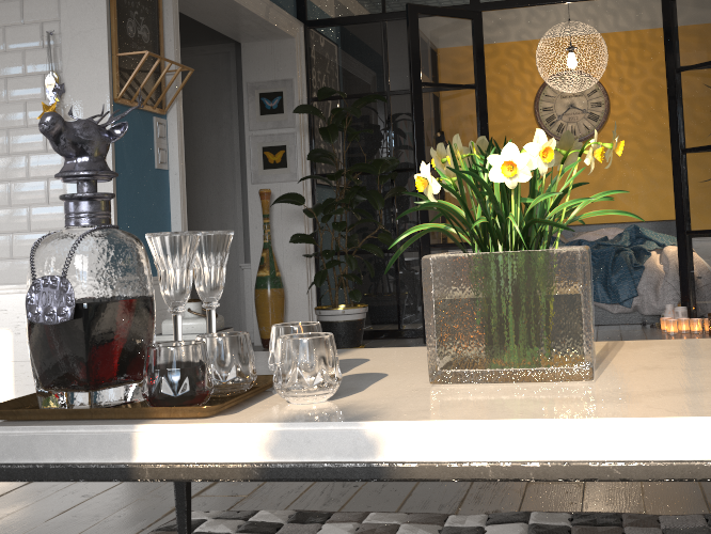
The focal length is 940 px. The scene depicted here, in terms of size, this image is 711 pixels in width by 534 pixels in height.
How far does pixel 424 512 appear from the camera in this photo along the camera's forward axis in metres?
2.50

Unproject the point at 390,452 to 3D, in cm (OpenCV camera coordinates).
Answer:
(4, 20, 104)

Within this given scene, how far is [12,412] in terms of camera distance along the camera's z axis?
46.7 inches

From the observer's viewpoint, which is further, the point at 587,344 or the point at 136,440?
the point at 587,344

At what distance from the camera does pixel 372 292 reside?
692 centimetres

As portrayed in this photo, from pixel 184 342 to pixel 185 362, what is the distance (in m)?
0.07

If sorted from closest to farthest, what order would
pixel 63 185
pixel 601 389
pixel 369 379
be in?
1. pixel 601 389
2. pixel 369 379
3. pixel 63 185

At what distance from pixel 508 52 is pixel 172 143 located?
521cm

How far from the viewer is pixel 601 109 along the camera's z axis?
8.95 meters

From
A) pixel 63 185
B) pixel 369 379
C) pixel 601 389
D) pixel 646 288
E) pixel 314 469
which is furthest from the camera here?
pixel 646 288

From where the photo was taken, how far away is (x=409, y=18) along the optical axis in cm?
630

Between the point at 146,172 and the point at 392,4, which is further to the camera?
the point at 392,4

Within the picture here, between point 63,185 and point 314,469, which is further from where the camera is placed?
point 63,185

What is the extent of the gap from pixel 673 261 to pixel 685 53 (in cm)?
154

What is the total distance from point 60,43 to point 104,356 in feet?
11.5

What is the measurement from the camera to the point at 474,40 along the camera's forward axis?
6589 mm

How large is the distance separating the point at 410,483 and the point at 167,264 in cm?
159

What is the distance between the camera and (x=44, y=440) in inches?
45.2

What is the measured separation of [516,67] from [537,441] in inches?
338

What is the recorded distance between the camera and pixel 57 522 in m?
2.64

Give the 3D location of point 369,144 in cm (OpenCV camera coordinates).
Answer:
(11, -90, 688)

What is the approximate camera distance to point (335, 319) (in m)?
6.17

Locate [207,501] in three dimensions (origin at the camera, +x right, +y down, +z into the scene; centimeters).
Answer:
(-41, 66, 275)
